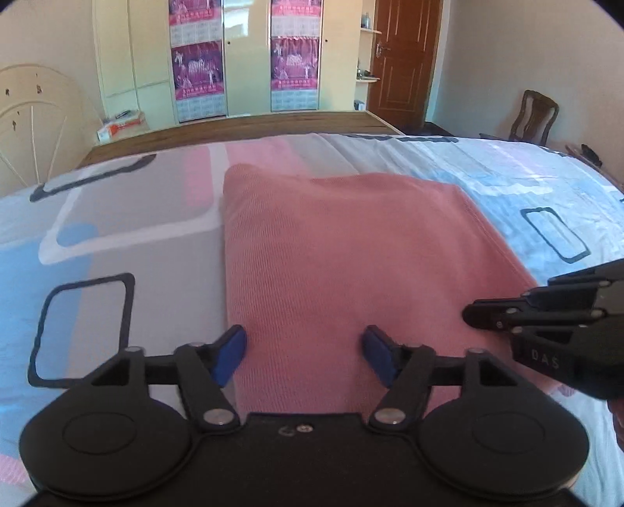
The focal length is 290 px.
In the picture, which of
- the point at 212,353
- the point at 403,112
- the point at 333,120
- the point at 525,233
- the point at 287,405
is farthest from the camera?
the point at 403,112

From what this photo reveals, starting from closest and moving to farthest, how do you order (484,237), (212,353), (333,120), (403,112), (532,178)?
(212,353)
(484,237)
(532,178)
(333,120)
(403,112)

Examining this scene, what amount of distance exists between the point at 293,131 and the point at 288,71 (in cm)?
98.4

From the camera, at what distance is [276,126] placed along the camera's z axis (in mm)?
1578

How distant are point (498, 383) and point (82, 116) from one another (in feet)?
7.41

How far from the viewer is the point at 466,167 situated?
1.325 feet

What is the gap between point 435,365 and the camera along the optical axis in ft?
0.28

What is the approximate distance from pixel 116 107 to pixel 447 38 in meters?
3.53

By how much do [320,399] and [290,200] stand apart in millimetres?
162

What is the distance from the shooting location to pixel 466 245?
228 millimetres

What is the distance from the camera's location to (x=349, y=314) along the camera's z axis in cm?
17.2

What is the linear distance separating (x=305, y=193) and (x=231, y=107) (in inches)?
90.68

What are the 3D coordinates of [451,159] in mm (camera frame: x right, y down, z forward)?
(241, -176, 419)

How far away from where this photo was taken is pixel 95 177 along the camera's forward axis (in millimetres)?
355

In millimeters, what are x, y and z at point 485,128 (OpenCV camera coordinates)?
(1859, -1424, 2358)

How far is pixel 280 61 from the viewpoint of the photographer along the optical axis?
6.347 ft

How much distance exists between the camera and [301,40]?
1.84 meters

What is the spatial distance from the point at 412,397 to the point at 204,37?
248.7cm

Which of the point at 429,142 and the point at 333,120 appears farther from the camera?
the point at 333,120

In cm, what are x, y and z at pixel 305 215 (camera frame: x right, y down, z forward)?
(-0.1, -3.9, 23.2)

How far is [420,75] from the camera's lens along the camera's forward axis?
8.892ft

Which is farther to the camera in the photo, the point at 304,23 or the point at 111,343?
the point at 304,23
